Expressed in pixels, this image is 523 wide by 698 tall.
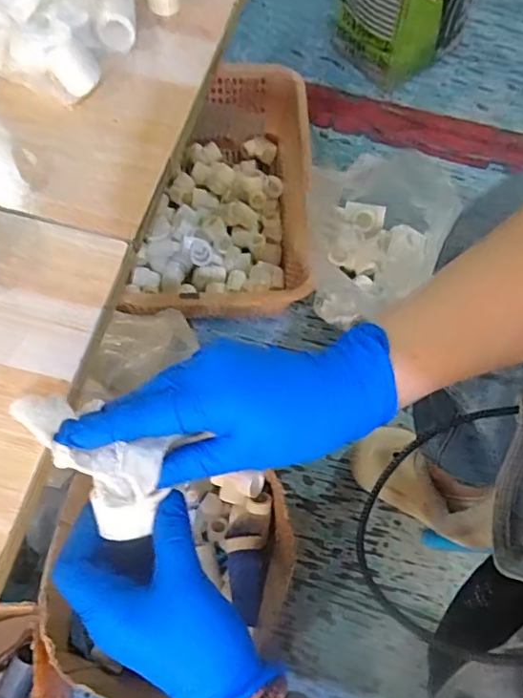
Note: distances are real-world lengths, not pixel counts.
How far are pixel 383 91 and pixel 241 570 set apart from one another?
37.29 inches

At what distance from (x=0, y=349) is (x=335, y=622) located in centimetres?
56.6

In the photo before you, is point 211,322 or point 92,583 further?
point 211,322

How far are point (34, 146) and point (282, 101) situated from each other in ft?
2.207

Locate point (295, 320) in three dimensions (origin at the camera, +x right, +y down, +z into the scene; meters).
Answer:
(0.053, -0.038, 0.925)

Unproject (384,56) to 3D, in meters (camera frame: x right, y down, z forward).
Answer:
(0.221, -0.515, 1.141)

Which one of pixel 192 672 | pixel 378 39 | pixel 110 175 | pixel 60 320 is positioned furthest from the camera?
pixel 378 39

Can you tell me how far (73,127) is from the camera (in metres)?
0.467

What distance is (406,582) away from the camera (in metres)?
0.739

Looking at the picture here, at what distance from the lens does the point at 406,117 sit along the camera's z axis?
1.149 metres

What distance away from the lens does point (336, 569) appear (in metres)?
0.749

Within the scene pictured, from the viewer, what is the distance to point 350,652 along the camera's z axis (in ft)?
2.283

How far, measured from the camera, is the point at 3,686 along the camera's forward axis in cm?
60.7

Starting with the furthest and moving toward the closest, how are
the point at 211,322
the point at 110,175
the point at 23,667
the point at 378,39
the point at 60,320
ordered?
the point at 378,39
the point at 211,322
the point at 23,667
the point at 110,175
the point at 60,320

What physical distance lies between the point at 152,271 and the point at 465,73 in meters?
0.749

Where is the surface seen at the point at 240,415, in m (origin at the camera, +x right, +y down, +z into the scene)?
(-0.010, 0.034, 0.276)

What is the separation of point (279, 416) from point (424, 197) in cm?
70.3

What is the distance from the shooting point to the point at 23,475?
32.6cm

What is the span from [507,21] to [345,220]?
0.667 meters

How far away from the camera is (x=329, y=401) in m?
0.286

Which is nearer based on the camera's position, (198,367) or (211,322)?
(198,367)

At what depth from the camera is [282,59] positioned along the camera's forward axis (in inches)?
49.53

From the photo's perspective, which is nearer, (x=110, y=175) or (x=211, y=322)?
(x=110, y=175)
